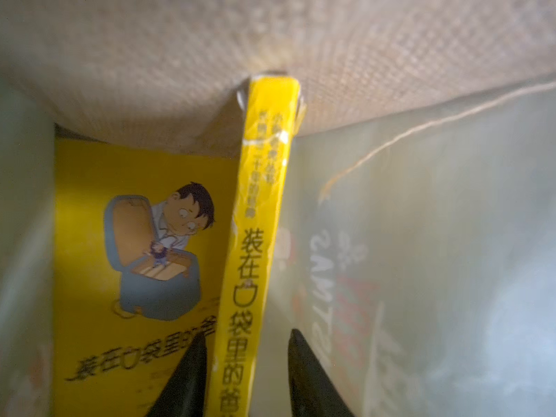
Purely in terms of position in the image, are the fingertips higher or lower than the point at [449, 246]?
lower

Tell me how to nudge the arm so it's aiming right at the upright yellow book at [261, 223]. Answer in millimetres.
right: 4 / up: 54

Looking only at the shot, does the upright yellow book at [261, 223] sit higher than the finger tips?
yes

